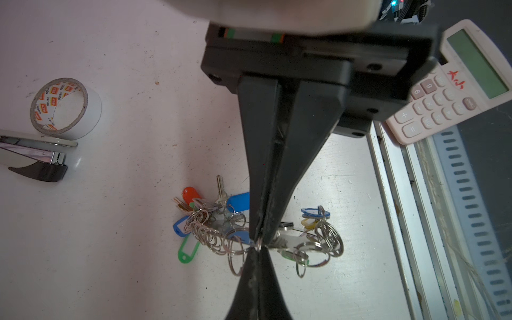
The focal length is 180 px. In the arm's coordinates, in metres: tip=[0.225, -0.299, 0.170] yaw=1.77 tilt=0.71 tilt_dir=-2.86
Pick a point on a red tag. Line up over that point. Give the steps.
Red tag: at (189, 194)
Going straight down, the gripper lands at: (263, 225)
Gap right in the image ≈ -0.108 m
Gap up in the image ≈ 0.040 m
Image right, in the arm's axes = (cos(yaw), sin(yaw)) = (cos(1.77), sin(1.77)) = (-0.198, 0.980)
Image up, in the arm's axes = (-sin(yaw), cos(yaw)) = (-0.980, -0.198)
Move = gap right * image right + gap up * image up = -0.108 * (-0.198, 0.980) + 0.040 * (-0.980, -0.198) = (-0.018, -0.114) m
New position = tip + move = (0.225, -0.299) + (-0.018, -0.114) = (0.207, -0.413) m
Length of the move = sqrt((-0.018)^2 + (-0.114)^2) = 0.115 m
Already lined up (within 0.02 m)? 0.115 >= 0.02, so no
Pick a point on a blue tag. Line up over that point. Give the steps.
Blue tag: at (238, 201)
Going straight down, the gripper lands at: (263, 225)
Gap right in the image ≈ -0.037 m
Gap up in the image ≈ 0.030 m
Image right, in the arm's axes = (cos(yaw), sin(yaw)) = (cos(1.77), sin(1.77)) = (-0.198, 0.980)
Image up, in the arm's axes = (-sin(yaw), cos(yaw)) = (-0.980, -0.198)
Move = gap right * image right + gap up * image up = -0.037 * (-0.198, 0.980) + 0.030 * (-0.980, -0.198) = (-0.022, -0.042) m
New position = tip + move = (0.225, -0.299) + (-0.022, -0.042) = (0.203, -0.341) m
Length of the move = sqrt((-0.022)^2 + (-0.042)^2) = 0.047 m
Already lined up (within 0.02 m)? 0.047 >= 0.02, so no
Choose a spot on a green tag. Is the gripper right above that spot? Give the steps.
Green tag: at (188, 251)
Going straight down, the gripper lands at: (263, 225)
Gap right in the image ≈ -0.105 m
Gap up in the image ≈ -0.032 m
Image right, in the arm's axes = (cos(yaw), sin(yaw)) = (cos(1.77), sin(1.77)) = (-0.198, 0.980)
Image up, in the arm's axes = (-sin(yaw), cos(yaw)) = (-0.980, -0.198)
Move = gap right * image right + gap up * image up = -0.105 * (-0.198, 0.980) + (-0.032) * (-0.980, -0.198) = (0.052, -0.097) m
New position = tip + move = (0.225, -0.299) + (0.052, -0.097) = (0.277, -0.396) m
Length of the move = sqrt(0.052^2 + (-0.097)^2) = 0.110 m
Lined up (within 0.02 m)? 0.110 >= 0.02, so no
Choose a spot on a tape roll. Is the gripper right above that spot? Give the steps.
Tape roll: at (64, 108)
Going straight down, the gripper lands at: (263, 225)
Gap right in the image ≈ -0.333 m
Gap up in the image ≈ 0.174 m
Image right, in the arm's axes = (cos(yaw), sin(yaw)) = (cos(1.77), sin(1.77)) = (-0.198, 0.980)
Image up, in the arm's axes = (-sin(yaw), cos(yaw)) = (-0.980, -0.198)
Move = gap right * image right + gap up * image up = -0.333 * (-0.198, 0.980) + 0.174 * (-0.980, -0.198) = (-0.105, -0.361) m
New position = tip + move = (0.225, -0.299) + (-0.105, -0.361) = (0.120, -0.660) m
Length of the move = sqrt((-0.105)^2 + (-0.361)^2) = 0.376 m
Lined up (within 0.02 m)? 0.376 >= 0.02, so no
